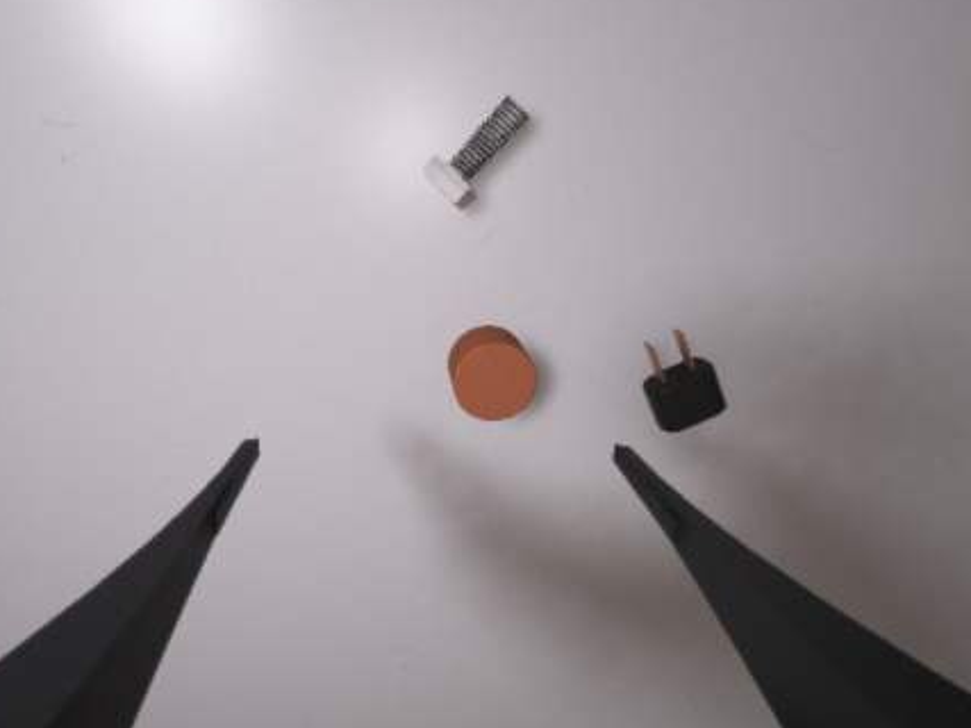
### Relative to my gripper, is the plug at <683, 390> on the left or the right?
right

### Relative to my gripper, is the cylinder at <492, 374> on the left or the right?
right

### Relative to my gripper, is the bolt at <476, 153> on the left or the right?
right

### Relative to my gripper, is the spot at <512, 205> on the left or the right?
right

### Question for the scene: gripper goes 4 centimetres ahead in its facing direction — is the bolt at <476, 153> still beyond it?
yes

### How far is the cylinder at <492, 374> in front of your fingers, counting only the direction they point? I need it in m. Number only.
0.066

